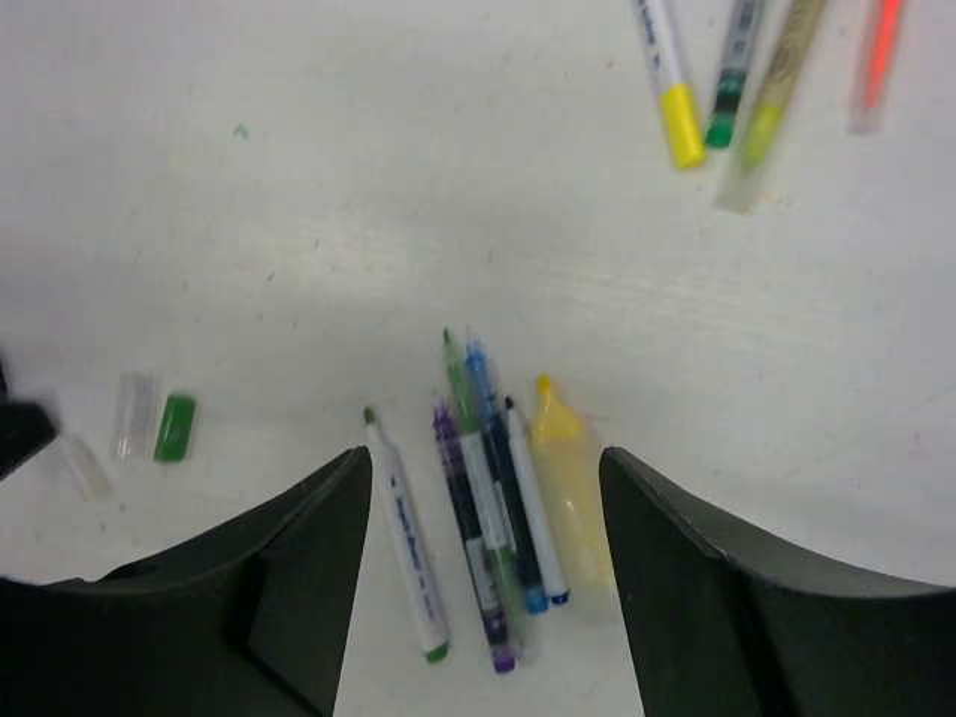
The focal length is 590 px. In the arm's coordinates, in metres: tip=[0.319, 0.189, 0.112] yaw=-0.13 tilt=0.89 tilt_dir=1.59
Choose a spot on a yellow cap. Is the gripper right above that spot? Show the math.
Yellow cap: pixel (678, 108)
Spot straight below the gripper: (529, 408)
Gap right in the picture ≈ 0.060 m
Gap up in the picture ≈ 0.121 m
Picture right, in the arm's axes = (cos(yaw), sin(yaw)) = (cos(-0.13), sin(-0.13)) = (0.992, -0.130)
Picture up, in the arm's axes = (-sin(yaw), cos(yaw)) = (0.130, 0.992)
Move = gap right * picture right + gap up * picture up = 0.060 * (0.992, -0.130) + 0.121 * (0.130, 0.992) = (0.075, 0.112) m
New position = tip + move = (0.319, 0.189) + (0.075, 0.112) = (0.394, 0.301) m
Distance to move = sqrt(0.075^2 + 0.112^2) = 0.135 m
Lined up (within 0.02 m)? 0.135 >= 0.02, so no
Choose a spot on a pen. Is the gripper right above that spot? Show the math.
Pen: pixel (445, 433)
Spot straight below the gripper: (529, 408)
Gap right in the picture ≈ -0.036 m
Gap up in the picture ≈ -0.011 m
Picture right, in the arm's axes = (cos(yaw), sin(yaw)) = (cos(-0.13), sin(-0.13)) = (0.992, -0.130)
Picture up, in the arm's axes = (-sin(yaw), cos(yaw)) = (0.130, 0.992)
Move = gap right * picture right + gap up * picture up = -0.036 * (0.992, -0.130) + (-0.011) * (0.130, 0.992) = (-0.037, -0.006) m
New position = tip + move = (0.319, 0.189) + (-0.037, -0.006) = (0.282, 0.183) m
Distance to move = sqrt((-0.037)^2 + (-0.006)^2) = 0.037 m
Lined up (within 0.02 m)? 0.037 >= 0.02, so no
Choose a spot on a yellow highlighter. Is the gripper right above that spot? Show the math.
Yellow highlighter: pixel (662, 41)
Spot straight below the gripper: (529, 408)
Gap right in the picture ≈ 0.053 m
Gap up in the picture ≈ 0.148 m
Picture right, in the arm's axes = (cos(yaw), sin(yaw)) = (cos(-0.13), sin(-0.13)) = (0.992, -0.130)
Picture up, in the arm's axes = (-sin(yaw), cos(yaw)) = (0.130, 0.992)
Move = gap right * picture right + gap up * picture up = 0.053 * (0.992, -0.130) + 0.148 * (0.130, 0.992) = (0.072, 0.140) m
New position = tip + move = (0.319, 0.189) + (0.072, 0.140) = (0.391, 0.329) m
Distance to move = sqrt(0.072^2 + 0.140^2) = 0.157 m
Lined up (within 0.02 m)? 0.157 >= 0.02, so no
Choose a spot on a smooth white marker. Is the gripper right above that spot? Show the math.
Smooth white marker: pixel (386, 463)
Spot straight below the gripper: (529, 408)
Gap right in the picture ≈ -0.063 m
Gap up in the picture ≈ -0.025 m
Picture right, in the arm's axes = (cos(yaw), sin(yaw)) = (cos(-0.13), sin(-0.13)) = (0.992, -0.130)
Picture up, in the arm's axes = (-sin(yaw), cos(yaw)) = (0.130, 0.992)
Move = gap right * picture right + gap up * picture up = -0.063 * (0.992, -0.130) + (-0.025) * (0.130, 0.992) = (-0.066, -0.017) m
New position = tip + move = (0.319, 0.189) + (-0.066, -0.017) = (0.253, 0.172) m
Distance to move = sqrt((-0.066)^2 + (-0.017)^2) = 0.068 m
Lined up (within 0.02 m)? 0.068 >= 0.02, so no
